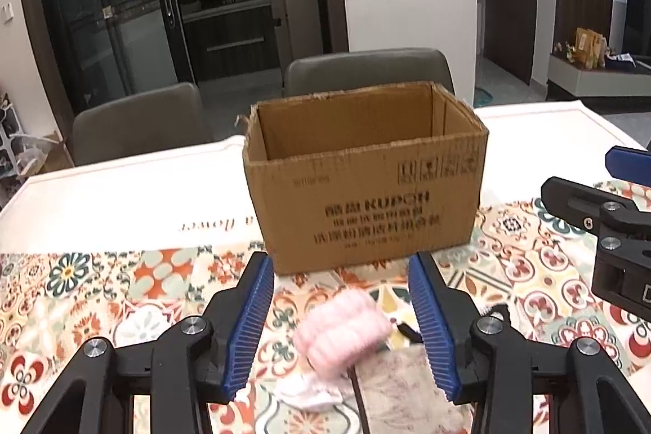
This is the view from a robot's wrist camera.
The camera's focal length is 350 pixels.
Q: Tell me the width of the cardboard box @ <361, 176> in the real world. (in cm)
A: roughly 22.3 cm
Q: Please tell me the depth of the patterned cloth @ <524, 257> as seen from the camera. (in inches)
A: roughly 14.0 in
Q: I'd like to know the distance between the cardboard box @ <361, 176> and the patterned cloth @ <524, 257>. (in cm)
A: roughly 22.4 cm
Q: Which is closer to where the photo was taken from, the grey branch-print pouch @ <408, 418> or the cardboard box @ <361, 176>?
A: the grey branch-print pouch
